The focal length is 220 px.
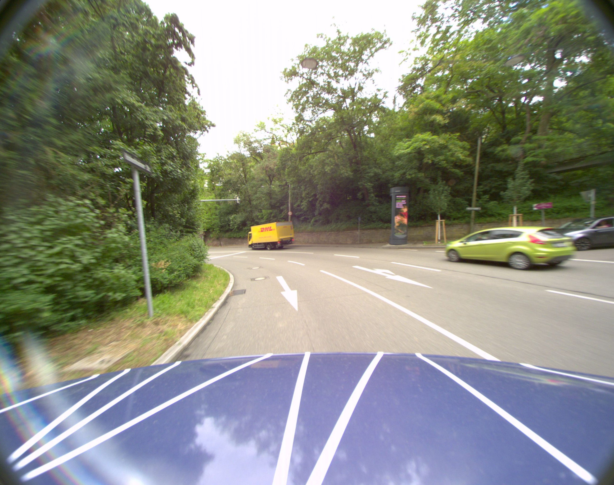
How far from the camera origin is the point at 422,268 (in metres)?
9.28

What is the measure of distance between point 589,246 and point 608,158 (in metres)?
19.8

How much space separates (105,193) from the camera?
222 inches

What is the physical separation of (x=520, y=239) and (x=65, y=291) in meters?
11.6

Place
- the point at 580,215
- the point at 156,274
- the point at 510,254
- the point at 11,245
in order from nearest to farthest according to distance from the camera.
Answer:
the point at 11,245 → the point at 156,274 → the point at 510,254 → the point at 580,215

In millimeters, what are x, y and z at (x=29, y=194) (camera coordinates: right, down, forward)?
(-4554, -824, 3529)

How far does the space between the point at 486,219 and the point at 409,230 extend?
609 cm

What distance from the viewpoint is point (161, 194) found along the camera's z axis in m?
7.70

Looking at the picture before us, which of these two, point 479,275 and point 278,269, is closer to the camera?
point 479,275

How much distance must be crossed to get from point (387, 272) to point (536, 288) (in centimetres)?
434

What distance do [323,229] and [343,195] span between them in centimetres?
699

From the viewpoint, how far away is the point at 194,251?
327 inches

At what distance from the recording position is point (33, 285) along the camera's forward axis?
281cm

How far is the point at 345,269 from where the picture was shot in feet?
34.9

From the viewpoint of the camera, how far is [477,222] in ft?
62.0

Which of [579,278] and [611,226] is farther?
[611,226]

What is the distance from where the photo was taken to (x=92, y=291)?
3652 mm

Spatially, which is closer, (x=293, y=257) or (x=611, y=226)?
(x=611, y=226)

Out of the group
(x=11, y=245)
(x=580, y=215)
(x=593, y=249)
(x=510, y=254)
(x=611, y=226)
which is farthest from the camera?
(x=580, y=215)

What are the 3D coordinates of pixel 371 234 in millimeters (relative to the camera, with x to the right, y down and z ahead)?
(6800, -1086, 23153)

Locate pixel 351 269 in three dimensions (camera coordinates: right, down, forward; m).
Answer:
(2.11, 1.19, 10.60)

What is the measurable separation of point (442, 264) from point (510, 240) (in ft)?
8.55

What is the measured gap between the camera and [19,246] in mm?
2891
